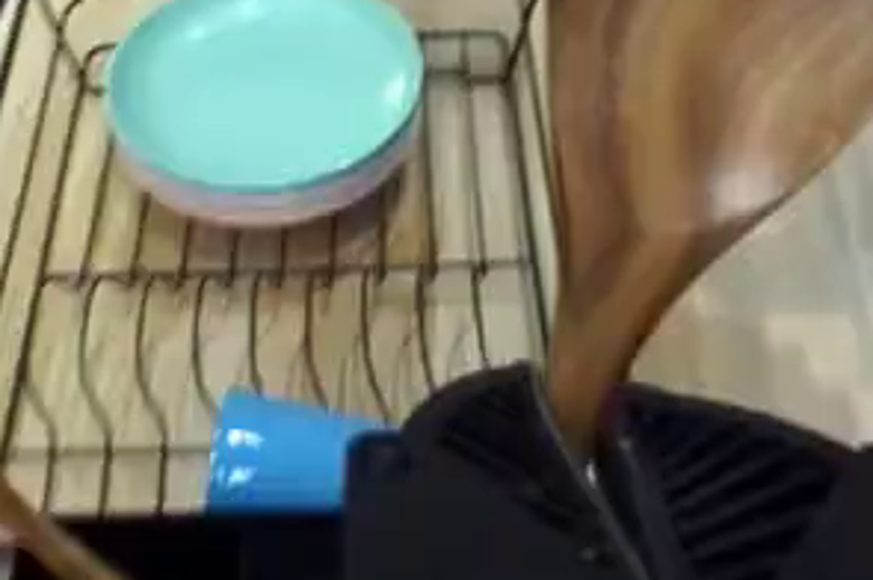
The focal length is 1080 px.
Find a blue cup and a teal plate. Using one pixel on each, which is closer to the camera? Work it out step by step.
Blue cup: pixel (279, 442), depth: about 43.2 cm
Teal plate: pixel (264, 72), depth: about 62.5 cm
Compare the depths: 43.2 < 62.5
Answer: blue cup
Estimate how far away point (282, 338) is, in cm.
57.3
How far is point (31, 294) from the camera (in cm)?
59.8
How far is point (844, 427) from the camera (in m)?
0.529
